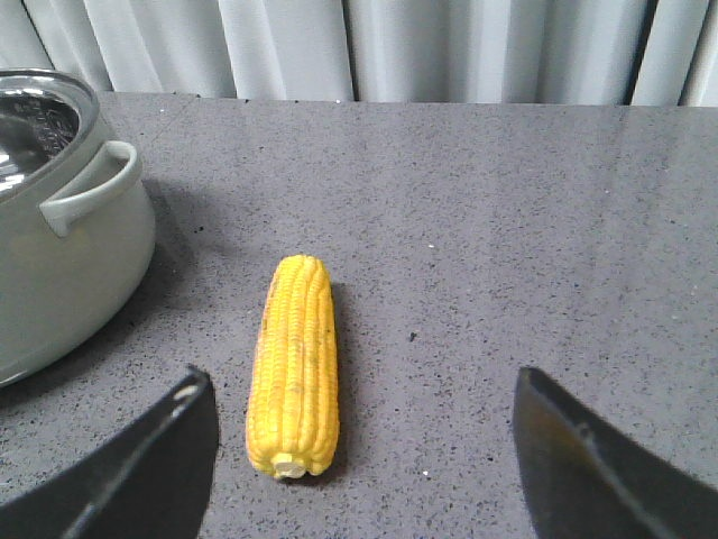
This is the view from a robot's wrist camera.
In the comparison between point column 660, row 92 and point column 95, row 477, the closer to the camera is point column 95, row 477.
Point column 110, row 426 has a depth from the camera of 34.5 cm.
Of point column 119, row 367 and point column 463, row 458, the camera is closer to point column 463, row 458.
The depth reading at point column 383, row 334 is 38.0 cm.
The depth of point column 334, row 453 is 31.7 cm.
